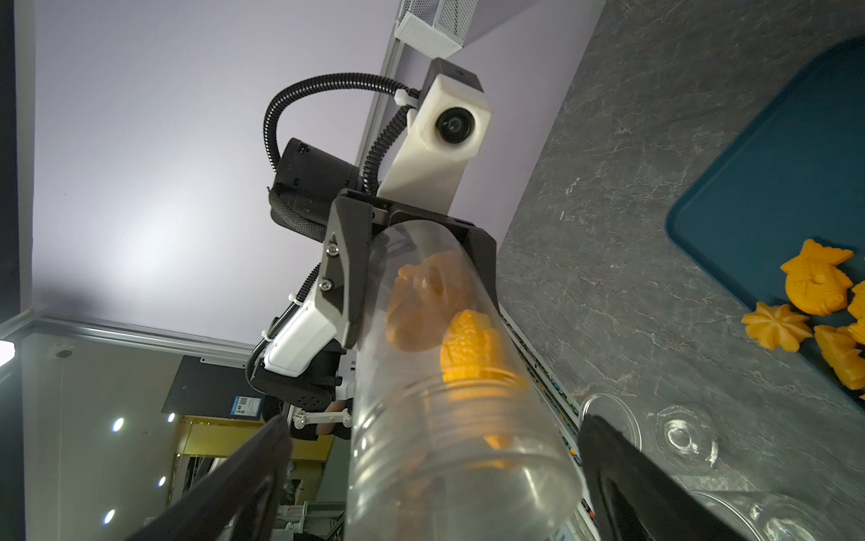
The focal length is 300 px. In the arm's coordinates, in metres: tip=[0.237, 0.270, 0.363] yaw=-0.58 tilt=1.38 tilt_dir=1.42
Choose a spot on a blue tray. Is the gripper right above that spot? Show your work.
Blue tray: at (779, 192)
Where the gripper would land: (436, 436)
Gap right in the picture: about 0.057 m
Gap up in the picture: about 0.221 m
Picture right, in the arm's axes = (cos(yaw), sin(yaw)) = (cos(-0.58), sin(-0.58)) = (0.836, -0.548)
Picture up, in the arm's axes = (-sin(yaw), cos(yaw)) = (0.548, 0.836)
Move = gap right * picture right + gap up * picture up = 0.057 * (0.836, -0.548) + 0.221 * (0.548, 0.836) = (0.169, 0.154) m
Goal = tip + move = (0.237, 0.270) + (0.169, 0.154) = (0.406, 0.424) m
Distance to move = sqrt(0.169^2 + 0.154^2) = 0.229 m
Lined up (within 0.02 m)? 0.229 >= 0.02, so no
